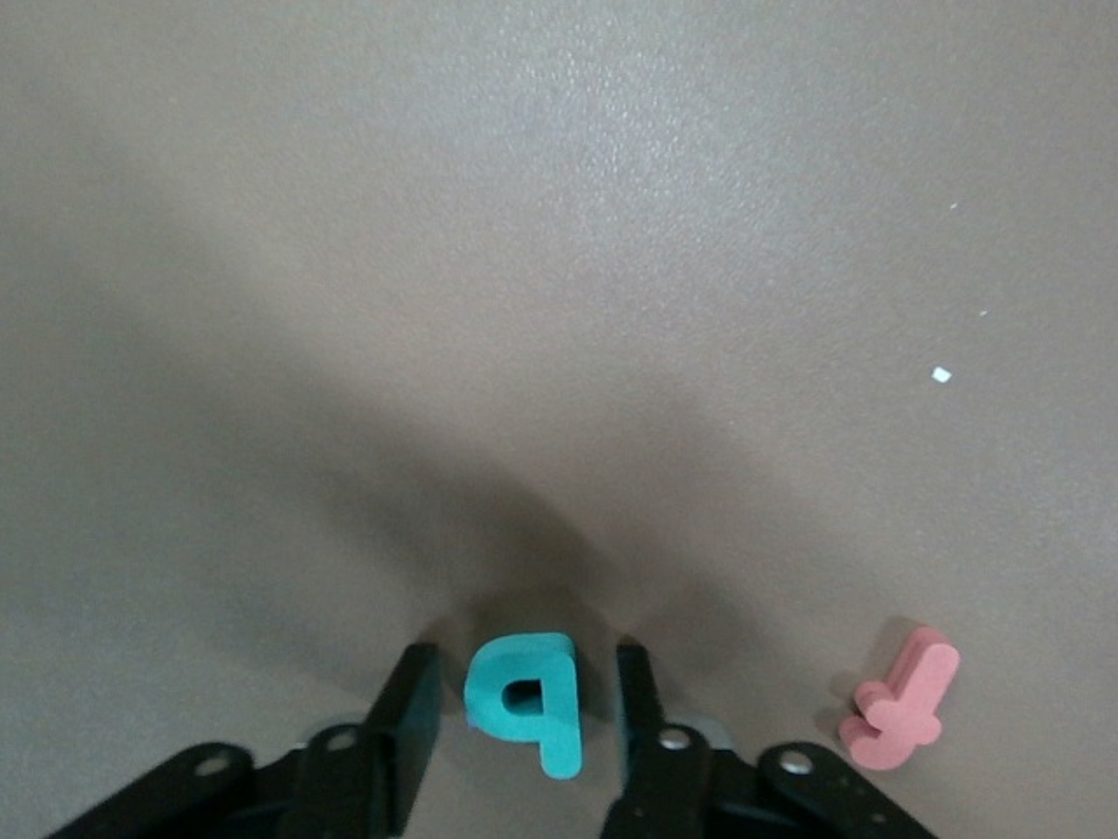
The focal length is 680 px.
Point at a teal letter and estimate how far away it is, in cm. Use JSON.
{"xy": [521, 682], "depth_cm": 14.8}
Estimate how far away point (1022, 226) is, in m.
0.132
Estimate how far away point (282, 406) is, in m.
0.143
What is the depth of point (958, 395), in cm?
13.9
